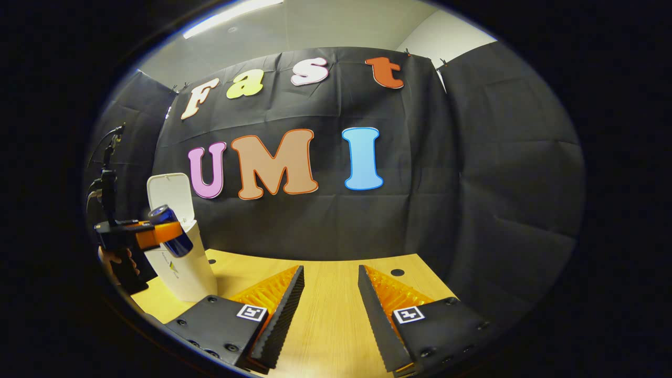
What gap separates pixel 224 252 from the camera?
0.680 meters

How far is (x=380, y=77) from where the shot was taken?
1.754 ft

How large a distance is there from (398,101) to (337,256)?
0.773 meters

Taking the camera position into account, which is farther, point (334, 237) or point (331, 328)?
point (334, 237)

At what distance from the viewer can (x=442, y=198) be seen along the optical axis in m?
0.612

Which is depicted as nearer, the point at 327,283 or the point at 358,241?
the point at 327,283

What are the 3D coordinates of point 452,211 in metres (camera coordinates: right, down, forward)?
(0.535, 0.026, 0.622)

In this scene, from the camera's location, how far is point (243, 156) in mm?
582

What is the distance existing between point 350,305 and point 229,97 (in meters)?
1.030

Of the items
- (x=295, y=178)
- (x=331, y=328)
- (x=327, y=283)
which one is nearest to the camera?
(x=331, y=328)

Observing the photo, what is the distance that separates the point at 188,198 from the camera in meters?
0.379

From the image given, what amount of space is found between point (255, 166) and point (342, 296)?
0.577 meters

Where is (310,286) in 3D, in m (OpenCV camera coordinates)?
(-0.062, 0.277, 0.467)

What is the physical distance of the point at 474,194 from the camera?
53.8 cm

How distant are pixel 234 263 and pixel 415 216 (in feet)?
2.493

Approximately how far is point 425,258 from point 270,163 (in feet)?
2.609

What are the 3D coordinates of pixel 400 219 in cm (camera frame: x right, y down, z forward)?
(27.2, 6.0, 63.6)

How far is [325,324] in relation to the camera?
0.305 m

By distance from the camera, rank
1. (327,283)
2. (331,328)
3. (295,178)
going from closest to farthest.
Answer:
(331,328)
(327,283)
(295,178)

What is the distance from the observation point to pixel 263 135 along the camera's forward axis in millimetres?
570

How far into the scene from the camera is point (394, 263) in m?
0.587

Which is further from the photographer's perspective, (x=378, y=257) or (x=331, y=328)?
(x=378, y=257)

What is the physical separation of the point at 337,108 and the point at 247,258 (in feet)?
2.548
